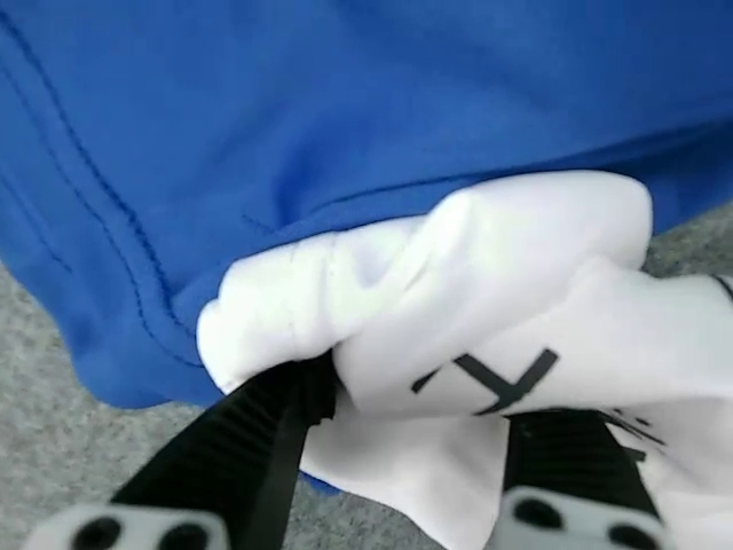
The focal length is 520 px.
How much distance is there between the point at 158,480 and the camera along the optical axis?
0.086 meters

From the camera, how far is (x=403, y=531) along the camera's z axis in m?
0.145

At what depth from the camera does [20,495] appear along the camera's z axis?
5.83 inches

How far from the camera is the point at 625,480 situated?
8.5cm

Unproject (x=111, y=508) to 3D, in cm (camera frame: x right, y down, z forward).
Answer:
(-3.6, 3.5, 7.8)

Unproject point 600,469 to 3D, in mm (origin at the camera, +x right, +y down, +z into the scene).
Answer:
(41, 33, 87)

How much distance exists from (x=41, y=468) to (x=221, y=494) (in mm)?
92

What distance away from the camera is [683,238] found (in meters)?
0.115

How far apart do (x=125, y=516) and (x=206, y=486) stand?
1.3 centimetres

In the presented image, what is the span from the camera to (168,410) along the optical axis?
139 millimetres

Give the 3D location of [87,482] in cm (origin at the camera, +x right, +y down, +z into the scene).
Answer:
(-7.4, 6.0, 14.7)

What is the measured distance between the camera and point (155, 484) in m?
0.085

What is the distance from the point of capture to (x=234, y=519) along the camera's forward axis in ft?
0.266

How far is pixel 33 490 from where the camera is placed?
14.8cm

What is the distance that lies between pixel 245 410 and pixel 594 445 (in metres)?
0.064
